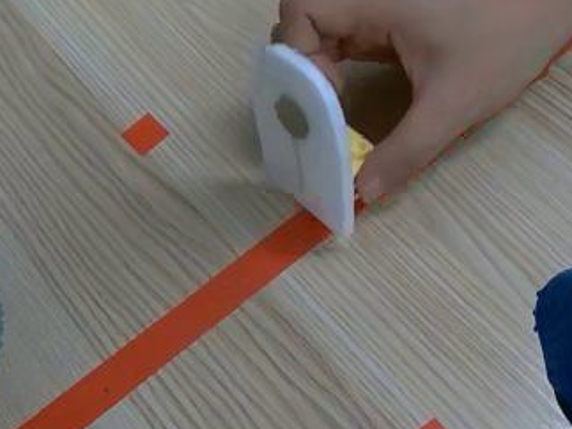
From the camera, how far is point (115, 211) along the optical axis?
35.8cm

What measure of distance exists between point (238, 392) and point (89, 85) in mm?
200

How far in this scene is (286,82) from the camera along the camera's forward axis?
0.943ft

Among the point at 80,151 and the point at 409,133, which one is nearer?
the point at 409,133

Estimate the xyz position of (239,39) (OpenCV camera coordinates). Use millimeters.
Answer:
(-26, -99, 406)

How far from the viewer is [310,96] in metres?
0.279

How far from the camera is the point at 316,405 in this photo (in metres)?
0.296

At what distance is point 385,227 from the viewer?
1.098 ft

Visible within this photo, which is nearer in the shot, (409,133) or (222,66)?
(409,133)

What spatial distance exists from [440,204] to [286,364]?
0.108m

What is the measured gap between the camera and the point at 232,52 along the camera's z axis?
402 mm

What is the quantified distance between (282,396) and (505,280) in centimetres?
11.5

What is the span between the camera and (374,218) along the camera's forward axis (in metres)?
0.338

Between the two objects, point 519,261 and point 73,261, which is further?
point 73,261

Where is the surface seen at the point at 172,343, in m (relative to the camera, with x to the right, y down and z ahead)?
(-0.052, 0.059, 0.319)

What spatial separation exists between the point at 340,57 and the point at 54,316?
0.604ft

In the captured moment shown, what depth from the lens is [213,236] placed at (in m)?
0.344
